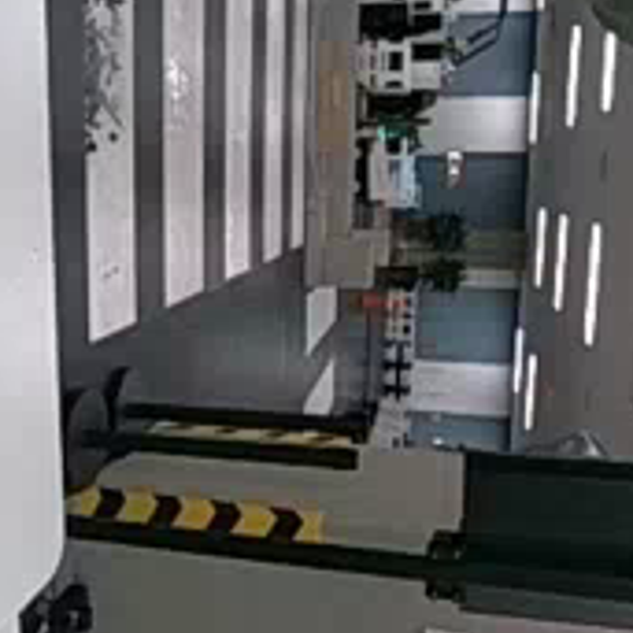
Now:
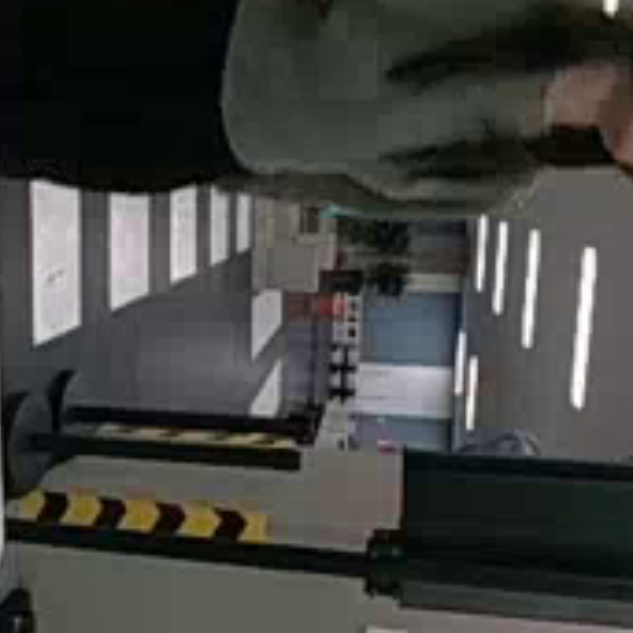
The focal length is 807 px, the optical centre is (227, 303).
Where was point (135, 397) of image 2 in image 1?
[191, 394]
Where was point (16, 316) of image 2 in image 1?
[74, 315]
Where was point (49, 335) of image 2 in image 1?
[106, 331]
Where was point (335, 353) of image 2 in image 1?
[389, 350]
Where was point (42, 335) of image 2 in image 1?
[98, 331]
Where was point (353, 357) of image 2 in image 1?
[408, 354]
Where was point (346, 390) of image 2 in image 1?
[400, 387]
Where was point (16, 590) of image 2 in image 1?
[73, 586]
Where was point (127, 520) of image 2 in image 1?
[182, 517]
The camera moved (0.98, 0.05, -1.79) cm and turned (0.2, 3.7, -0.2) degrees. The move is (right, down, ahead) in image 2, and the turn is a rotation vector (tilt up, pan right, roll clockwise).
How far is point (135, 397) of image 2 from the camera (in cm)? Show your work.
In image 1: (191, 394)
Lens distortion: small
Corrected for the turn = (191, 394) rotated by (-0.2, -3.7, 0.2) degrees = (138, 397)
Shift in x = 138 − 135 = 3 px, too small to triangulate
Depth by eye ≈ 375.3 cm
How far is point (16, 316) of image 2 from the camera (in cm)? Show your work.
In image 1: (74, 315)
Lens distortion: small
Corrected for the turn = (74, 315) rotated by (-0.2, -3.7, 0.2) degrees = (19, 317)
Shift in x = 19 − 16 = 3 px, too small to triangulate
Depth by eye ≈ 251.0 cm
